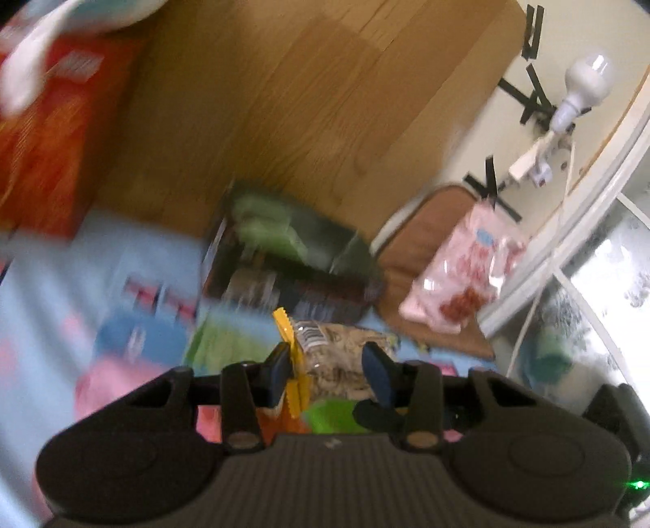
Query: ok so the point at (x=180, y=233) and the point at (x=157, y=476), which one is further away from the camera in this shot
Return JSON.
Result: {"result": "point at (x=180, y=233)"}
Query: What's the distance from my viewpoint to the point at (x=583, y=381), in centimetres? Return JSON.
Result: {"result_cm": 48.0}
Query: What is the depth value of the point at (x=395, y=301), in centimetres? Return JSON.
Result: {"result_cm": 50.0}
